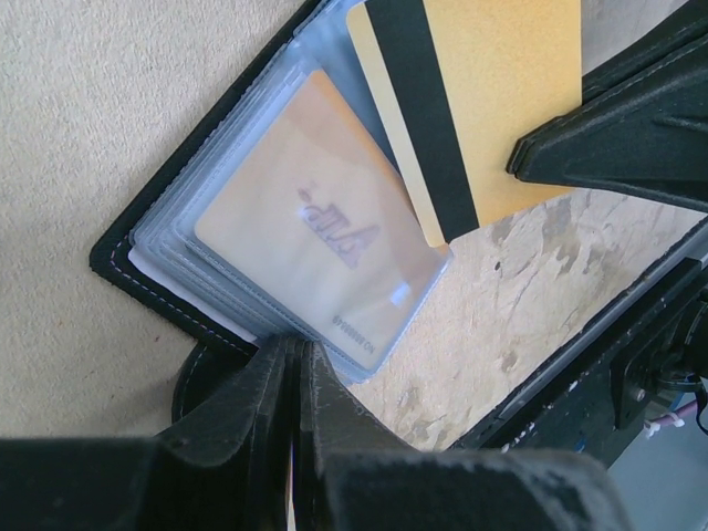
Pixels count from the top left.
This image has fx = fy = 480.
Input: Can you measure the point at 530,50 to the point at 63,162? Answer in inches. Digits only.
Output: 4.7
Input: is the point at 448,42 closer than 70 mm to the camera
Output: No
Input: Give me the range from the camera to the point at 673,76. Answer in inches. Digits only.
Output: 5.0
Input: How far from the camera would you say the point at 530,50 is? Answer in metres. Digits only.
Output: 0.126
